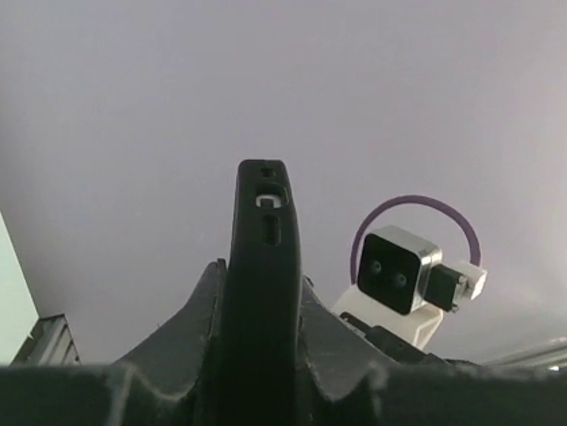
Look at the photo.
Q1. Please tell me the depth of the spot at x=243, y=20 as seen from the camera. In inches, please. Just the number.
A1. 29.1

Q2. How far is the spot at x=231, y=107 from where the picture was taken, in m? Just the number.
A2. 0.768

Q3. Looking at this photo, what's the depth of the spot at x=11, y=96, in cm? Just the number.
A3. 71.2

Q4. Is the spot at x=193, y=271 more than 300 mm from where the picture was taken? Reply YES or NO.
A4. YES

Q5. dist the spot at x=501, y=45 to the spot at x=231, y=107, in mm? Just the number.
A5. 424

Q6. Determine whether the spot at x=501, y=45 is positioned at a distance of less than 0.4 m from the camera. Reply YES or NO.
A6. NO

